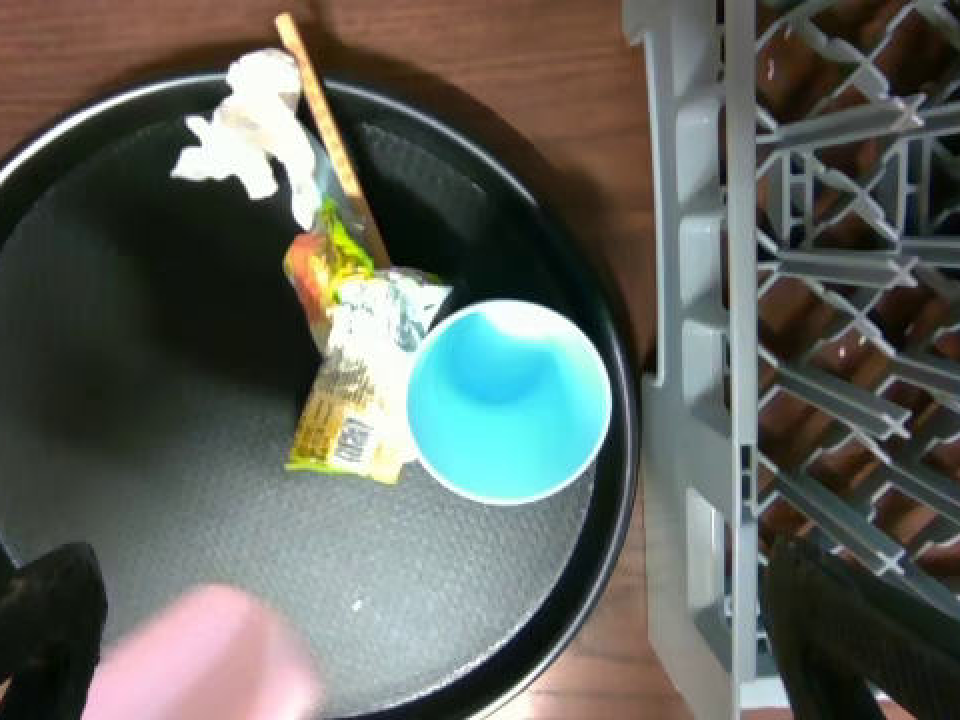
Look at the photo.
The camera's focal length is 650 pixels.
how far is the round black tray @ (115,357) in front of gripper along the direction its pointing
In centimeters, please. The round black tray @ (115,357) is 22.6cm ahead.
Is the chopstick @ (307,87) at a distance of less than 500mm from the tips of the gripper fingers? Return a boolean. True
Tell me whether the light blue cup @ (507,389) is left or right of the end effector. Right, I think.
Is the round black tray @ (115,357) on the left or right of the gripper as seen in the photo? Left.
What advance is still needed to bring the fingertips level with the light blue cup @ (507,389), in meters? Roughly 0.205m ahead of the tips.
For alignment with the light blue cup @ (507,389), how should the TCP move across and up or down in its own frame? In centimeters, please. Go 3.4cm right and 7.2cm down.
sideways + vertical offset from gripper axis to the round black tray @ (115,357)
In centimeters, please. Go 16.3cm left and 6.5cm down.
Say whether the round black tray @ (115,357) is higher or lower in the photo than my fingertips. The round black tray @ (115,357) is higher in the photo.
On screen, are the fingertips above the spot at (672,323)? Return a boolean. False.
